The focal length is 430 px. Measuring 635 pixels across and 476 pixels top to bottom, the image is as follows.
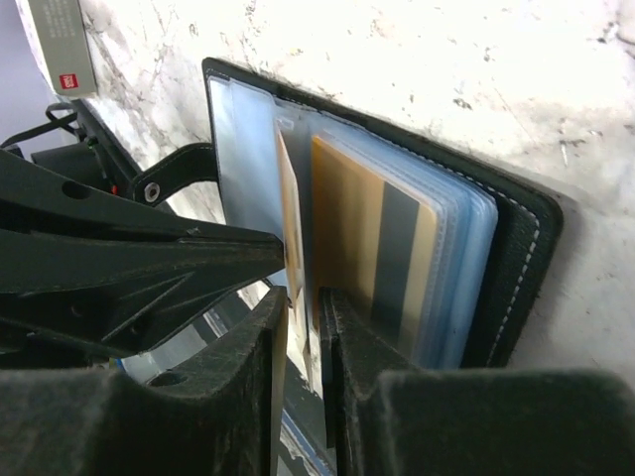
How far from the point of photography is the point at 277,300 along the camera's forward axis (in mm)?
125

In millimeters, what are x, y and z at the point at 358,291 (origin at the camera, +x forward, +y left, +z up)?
(132, -13, -16)

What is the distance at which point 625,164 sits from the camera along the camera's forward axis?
7.5 cm

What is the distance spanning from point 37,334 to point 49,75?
288mm

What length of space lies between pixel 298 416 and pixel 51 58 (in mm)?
332

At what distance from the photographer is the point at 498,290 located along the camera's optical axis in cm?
9.8

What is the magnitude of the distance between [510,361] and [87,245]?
0.448ft

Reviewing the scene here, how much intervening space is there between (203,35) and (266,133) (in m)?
0.06

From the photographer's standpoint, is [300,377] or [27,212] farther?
[300,377]

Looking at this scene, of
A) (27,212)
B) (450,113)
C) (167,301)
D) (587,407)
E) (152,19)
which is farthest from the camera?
(152,19)

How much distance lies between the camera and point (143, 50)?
0.25 m

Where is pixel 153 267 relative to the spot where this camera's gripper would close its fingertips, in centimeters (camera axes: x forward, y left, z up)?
(0.3, 5.4, 0.9)

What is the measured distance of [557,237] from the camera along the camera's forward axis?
86mm

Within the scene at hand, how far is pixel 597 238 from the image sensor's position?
8.3cm

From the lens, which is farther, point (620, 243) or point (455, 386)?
point (620, 243)

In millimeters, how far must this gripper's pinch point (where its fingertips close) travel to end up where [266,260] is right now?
31

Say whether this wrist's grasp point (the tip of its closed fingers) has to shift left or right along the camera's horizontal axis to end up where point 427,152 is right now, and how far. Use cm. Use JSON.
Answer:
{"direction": "right", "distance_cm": 3.1}

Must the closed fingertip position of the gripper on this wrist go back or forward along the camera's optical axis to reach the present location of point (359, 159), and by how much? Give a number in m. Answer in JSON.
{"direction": "back", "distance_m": 0.034}

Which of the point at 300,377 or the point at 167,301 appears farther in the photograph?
the point at 300,377

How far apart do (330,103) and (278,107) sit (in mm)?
23

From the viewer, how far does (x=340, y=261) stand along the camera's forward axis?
0.14m

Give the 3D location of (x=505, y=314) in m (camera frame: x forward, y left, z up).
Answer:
(0.098, -0.043, -0.018)

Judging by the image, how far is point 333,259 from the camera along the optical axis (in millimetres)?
141

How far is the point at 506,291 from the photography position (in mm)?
96

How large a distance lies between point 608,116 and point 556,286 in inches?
1.48

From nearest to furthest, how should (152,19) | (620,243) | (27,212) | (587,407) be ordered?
(587,407), (620,243), (27,212), (152,19)

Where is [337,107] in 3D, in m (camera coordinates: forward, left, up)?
(0.130, -0.006, 0.039)
